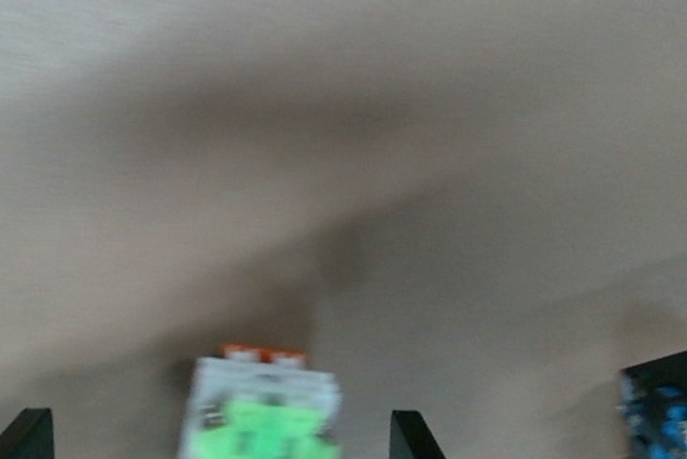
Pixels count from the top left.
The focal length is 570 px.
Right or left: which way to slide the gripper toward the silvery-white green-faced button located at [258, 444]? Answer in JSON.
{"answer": "right"}
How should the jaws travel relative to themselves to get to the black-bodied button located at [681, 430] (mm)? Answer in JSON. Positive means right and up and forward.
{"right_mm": 133, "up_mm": -3, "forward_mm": 1}
